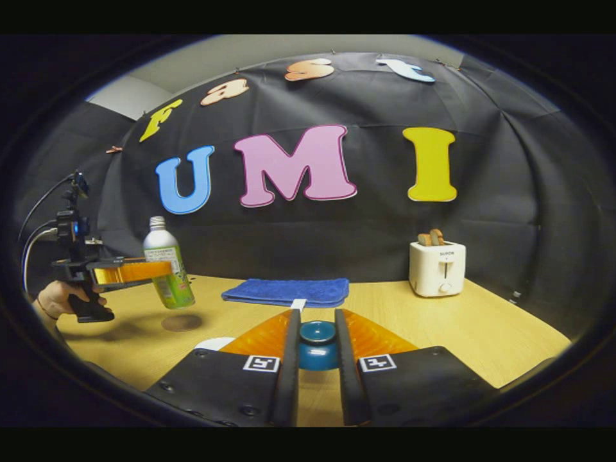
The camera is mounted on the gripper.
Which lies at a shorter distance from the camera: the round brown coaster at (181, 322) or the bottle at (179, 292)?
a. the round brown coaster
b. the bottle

b

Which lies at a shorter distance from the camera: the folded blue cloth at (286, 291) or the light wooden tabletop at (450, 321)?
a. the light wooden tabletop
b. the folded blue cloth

a

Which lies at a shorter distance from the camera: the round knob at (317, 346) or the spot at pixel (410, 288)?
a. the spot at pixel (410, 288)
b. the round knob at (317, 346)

b

